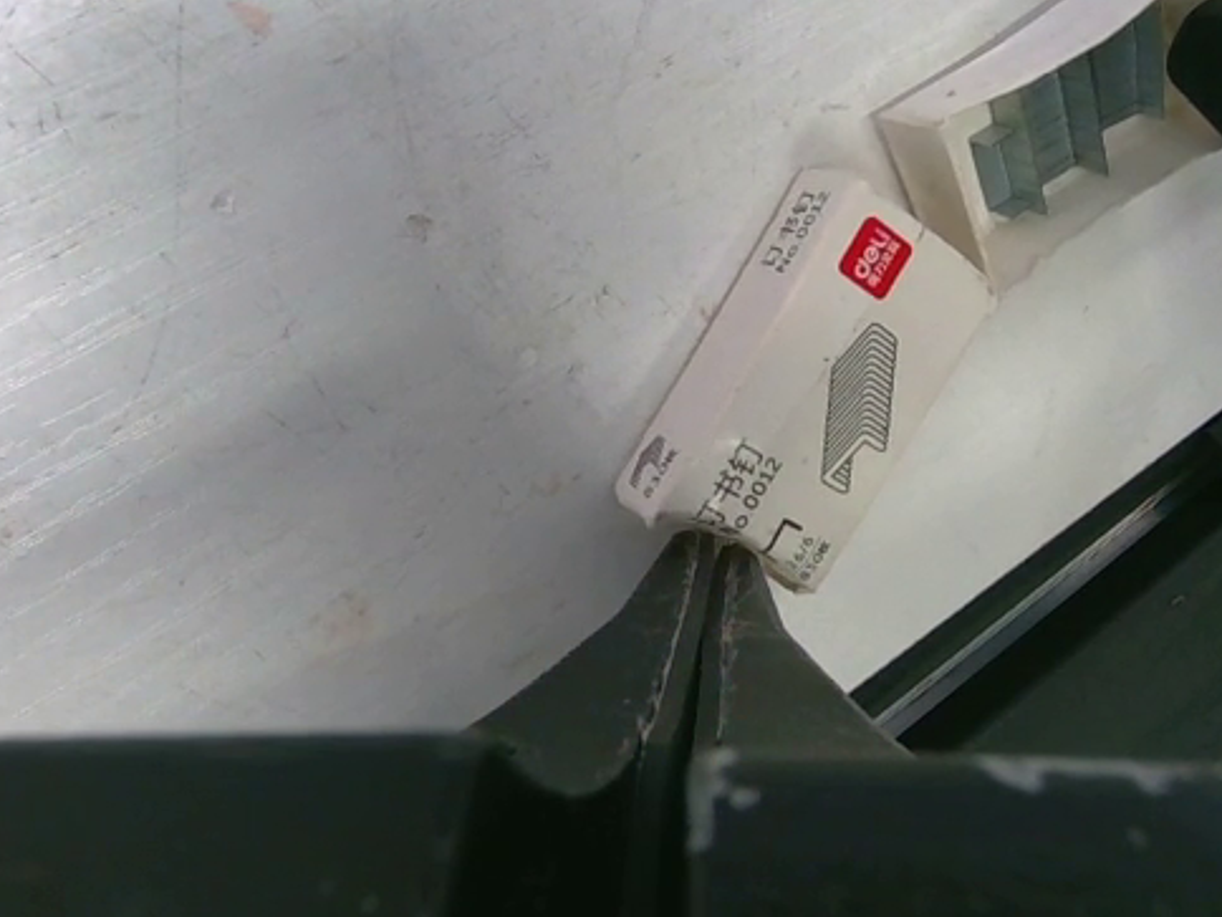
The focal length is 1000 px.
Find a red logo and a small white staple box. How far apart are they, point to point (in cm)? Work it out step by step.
Red logo: at (879, 253), depth ≈ 12.9 cm
Small white staple box: at (839, 334), depth ≈ 13.1 cm
Gap across the image ≈ 1.2 cm
Depth gap = 13.1 - 12.9 = 0.2 cm
Straight-line distance = sqrt(gap across the image^2 + depth gap^2) = sqrt(1.2^2 + 0.2^2) = 1.2 cm
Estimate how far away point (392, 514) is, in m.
0.127
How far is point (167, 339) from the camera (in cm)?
10.8
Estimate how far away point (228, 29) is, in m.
0.102
